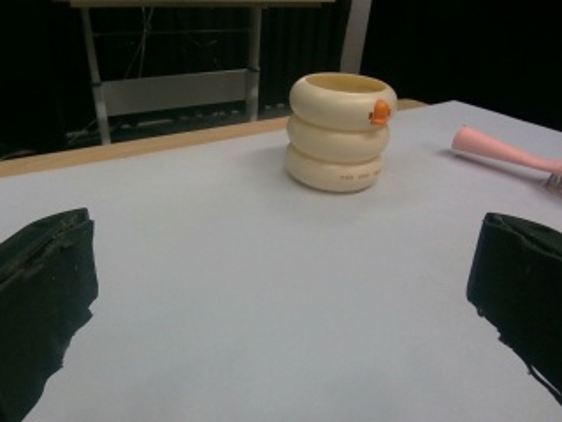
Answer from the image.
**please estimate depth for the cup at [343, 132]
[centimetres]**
The cup at [343, 132] sits about 35.0 cm away.

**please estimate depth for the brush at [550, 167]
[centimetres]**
The brush at [550, 167] sits about 40.5 cm away.

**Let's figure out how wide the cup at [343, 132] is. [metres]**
I'd say 0.098 m.

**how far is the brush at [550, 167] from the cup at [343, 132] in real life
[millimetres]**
Roughly 244 mm.

